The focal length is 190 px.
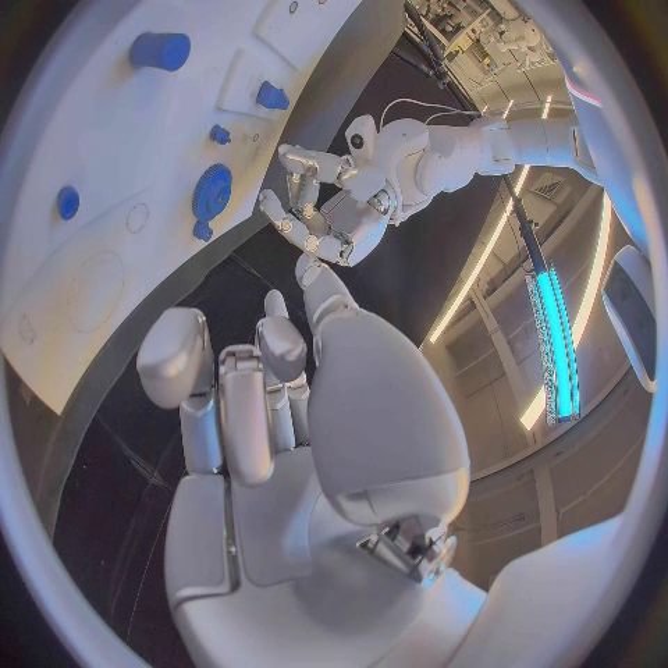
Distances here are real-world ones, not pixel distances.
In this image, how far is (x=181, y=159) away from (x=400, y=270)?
977 mm

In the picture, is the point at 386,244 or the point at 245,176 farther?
the point at 386,244

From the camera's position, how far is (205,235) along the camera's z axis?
19.7 cm

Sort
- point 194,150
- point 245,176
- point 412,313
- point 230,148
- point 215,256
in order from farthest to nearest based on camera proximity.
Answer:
point 412,313 > point 215,256 > point 245,176 > point 230,148 > point 194,150

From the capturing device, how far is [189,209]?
16.5 cm

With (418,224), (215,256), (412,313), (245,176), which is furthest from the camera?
(412,313)

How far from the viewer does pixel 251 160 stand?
0.22 m

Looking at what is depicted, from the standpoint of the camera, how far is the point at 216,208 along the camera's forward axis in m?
0.19

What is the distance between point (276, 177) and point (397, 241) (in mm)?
686

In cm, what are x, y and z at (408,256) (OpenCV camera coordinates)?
(42.1, -31.8, 89.1)

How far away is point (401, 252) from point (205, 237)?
2.941 ft

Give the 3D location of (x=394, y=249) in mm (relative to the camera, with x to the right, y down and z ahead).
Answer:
(337, -335, 872)

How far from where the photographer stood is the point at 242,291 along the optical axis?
2.696 feet

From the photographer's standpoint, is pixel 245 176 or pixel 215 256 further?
pixel 215 256

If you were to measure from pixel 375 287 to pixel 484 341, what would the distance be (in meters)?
2.21

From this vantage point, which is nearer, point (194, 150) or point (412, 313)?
point (194, 150)

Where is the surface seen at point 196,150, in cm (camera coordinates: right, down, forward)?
(-12.8, -14.4, 12.4)

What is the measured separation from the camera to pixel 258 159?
0.24 m

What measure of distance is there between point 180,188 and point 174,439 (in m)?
0.65

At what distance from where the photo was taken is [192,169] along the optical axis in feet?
0.44

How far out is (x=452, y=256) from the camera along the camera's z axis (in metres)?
0.89

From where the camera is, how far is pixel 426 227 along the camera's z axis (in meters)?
0.81

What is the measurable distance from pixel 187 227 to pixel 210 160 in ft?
0.23
